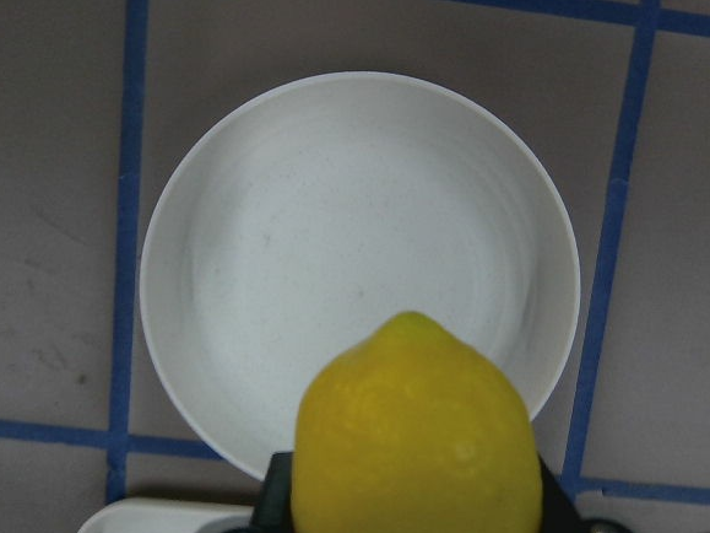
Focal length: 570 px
Prompt: If I'm looking through this camera, how far away is the spot at pixel (578, 364), in metres?
Response: 0.293 m

Prompt: How far does the spot at pixel (53, 170) lie from the point of view of this shot, in metres?
Response: 0.273 m

Prompt: Could you estimate how far the spot at pixel (580, 427) is from the camera, in metres?
Response: 0.298 m

Prompt: the camera and the spot at pixel (133, 27) less than 0.6 m apart?
Response: Yep

Prompt: If I drew a straight line from the spot at pixel (332, 194) to the spot at pixel (133, 27), how long would it be, in metres?
Response: 0.119 m

Prompt: Taking depth into account, what's the distance between the spot at pixel (578, 364) and the spot at pixel (580, 427), in metres?
Response: 0.035 m

Prompt: I want to know how far the spot at pixel (265, 128) is from the camera. Answer in metres.
Response: 0.257 m

